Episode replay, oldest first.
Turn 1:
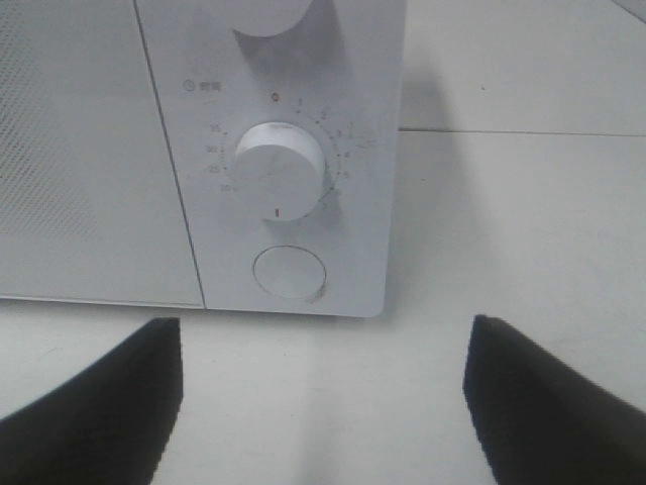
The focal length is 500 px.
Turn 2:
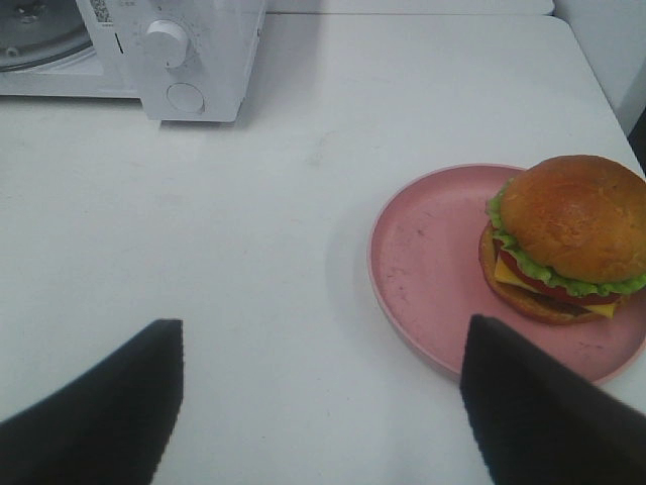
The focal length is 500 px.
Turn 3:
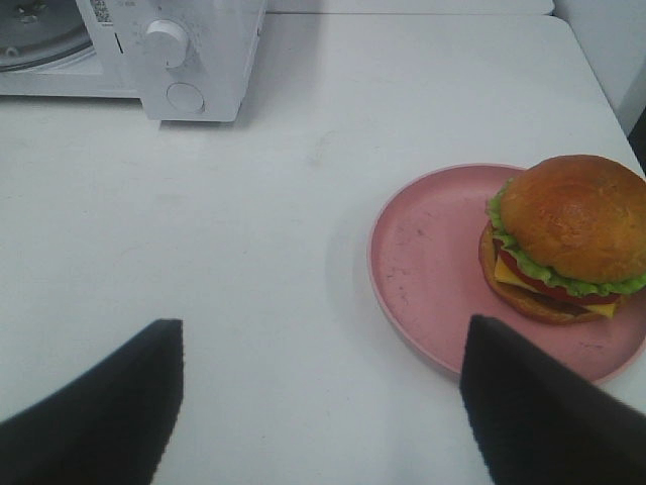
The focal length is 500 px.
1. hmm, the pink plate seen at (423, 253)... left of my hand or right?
right
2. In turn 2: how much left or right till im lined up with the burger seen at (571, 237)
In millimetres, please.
157 right
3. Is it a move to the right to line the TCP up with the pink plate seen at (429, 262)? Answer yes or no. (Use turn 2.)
Yes.
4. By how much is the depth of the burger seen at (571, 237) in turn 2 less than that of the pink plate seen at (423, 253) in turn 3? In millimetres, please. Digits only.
107
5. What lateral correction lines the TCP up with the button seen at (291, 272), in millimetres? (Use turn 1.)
13 left
